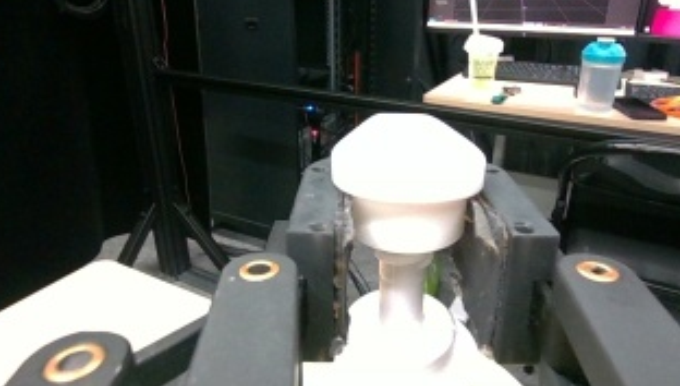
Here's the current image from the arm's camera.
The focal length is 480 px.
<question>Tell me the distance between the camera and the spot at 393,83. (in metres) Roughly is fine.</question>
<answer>1.9 m</answer>
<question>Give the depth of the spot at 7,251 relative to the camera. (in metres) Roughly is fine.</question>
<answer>1.4 m</answer>
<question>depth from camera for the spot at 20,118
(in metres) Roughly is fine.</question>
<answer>1.3 m</answer>
